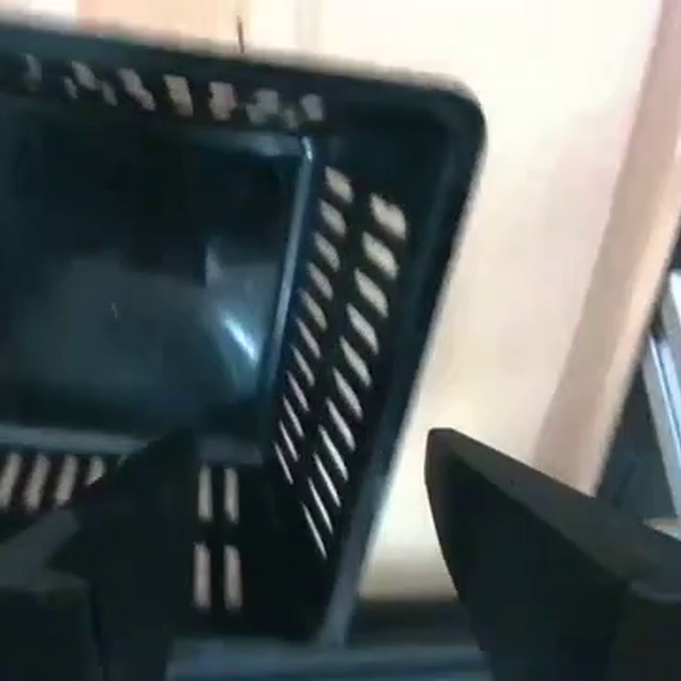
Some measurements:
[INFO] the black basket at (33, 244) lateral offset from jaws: left 0.064 m
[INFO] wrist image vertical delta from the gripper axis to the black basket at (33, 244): up 0.029 m
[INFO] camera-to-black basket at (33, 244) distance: 0.144 m
